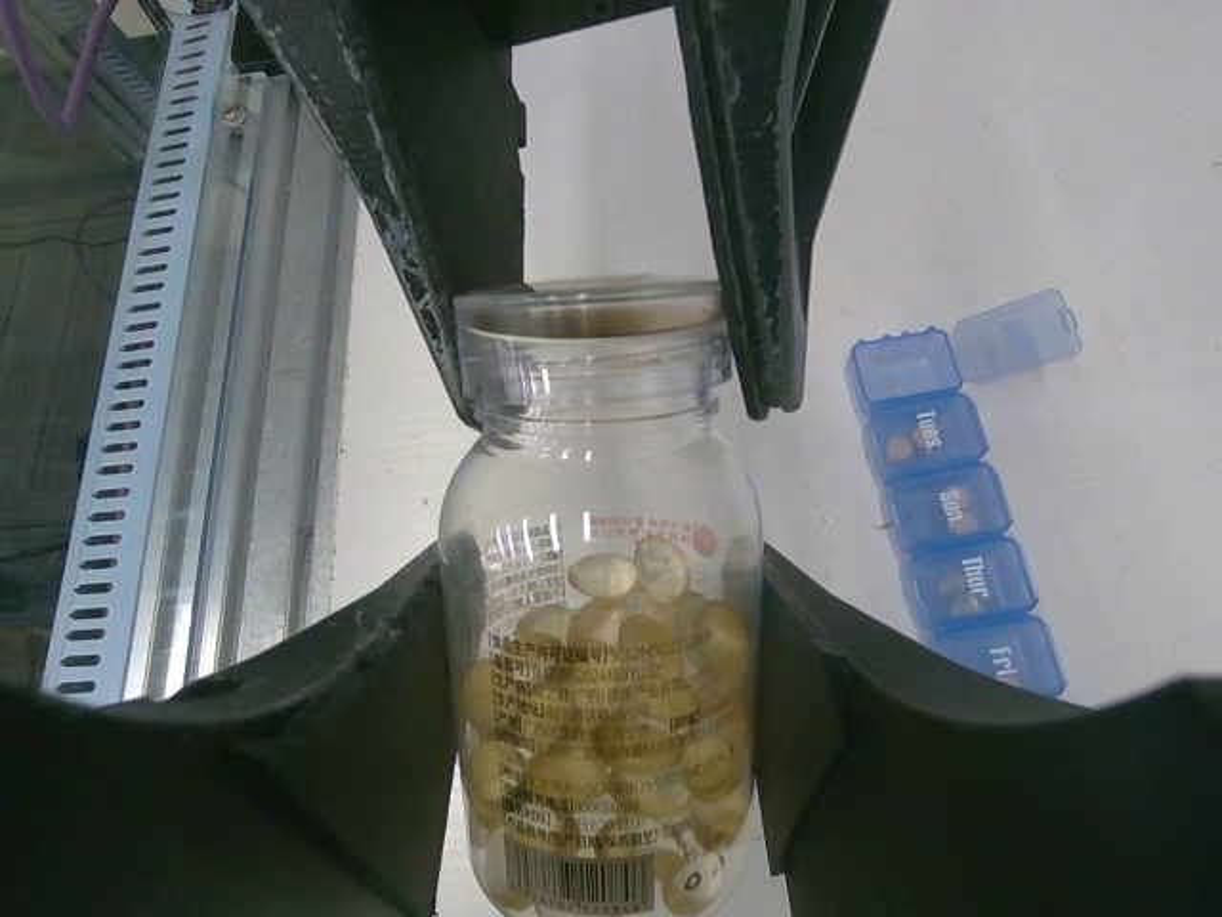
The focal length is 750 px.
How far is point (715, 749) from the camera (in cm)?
10.7
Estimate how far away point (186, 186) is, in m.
0.39
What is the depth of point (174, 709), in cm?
6.5
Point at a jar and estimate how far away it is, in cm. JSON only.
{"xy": [600, 539], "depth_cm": 9.9}
